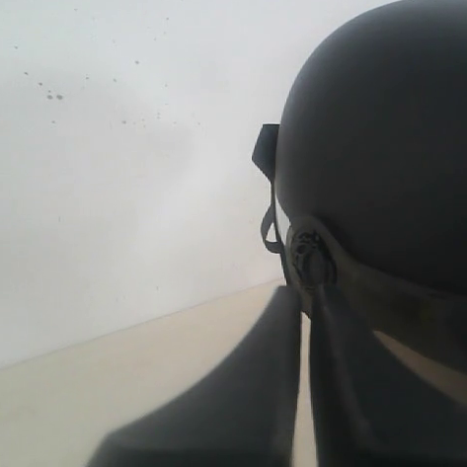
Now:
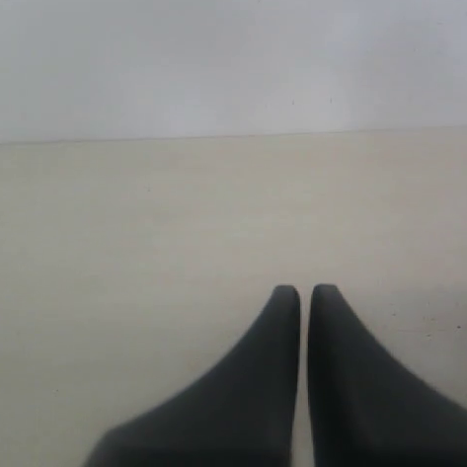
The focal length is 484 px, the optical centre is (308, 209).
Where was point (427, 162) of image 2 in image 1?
hidden
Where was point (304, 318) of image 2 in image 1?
on the gripper
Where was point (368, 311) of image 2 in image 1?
out of view
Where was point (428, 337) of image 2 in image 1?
out of view
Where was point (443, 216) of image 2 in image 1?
hidden
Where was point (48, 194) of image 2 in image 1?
out of view
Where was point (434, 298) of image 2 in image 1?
out of view
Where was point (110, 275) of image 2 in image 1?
out of view
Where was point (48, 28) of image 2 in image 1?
out of view
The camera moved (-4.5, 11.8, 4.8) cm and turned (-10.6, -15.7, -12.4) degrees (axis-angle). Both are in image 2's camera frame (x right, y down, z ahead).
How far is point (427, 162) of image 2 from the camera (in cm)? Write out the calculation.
Match in image 1: hidden, so can't triangulate
Estimated depth ≈ 61.3 cm
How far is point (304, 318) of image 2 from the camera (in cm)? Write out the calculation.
Match in image 1: it moves with the camera, so can't triangulate
Estimated depth ≈ 10.9 cm
